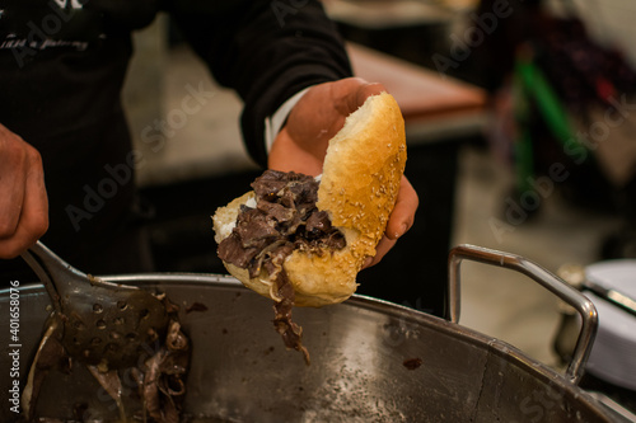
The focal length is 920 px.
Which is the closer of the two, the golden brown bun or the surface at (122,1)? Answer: The golden brown bun is closer.
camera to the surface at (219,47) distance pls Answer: It's about 0.811 metres away.
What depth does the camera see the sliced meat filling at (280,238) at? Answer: The depth is 0.624 metres.
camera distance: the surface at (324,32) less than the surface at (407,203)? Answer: no
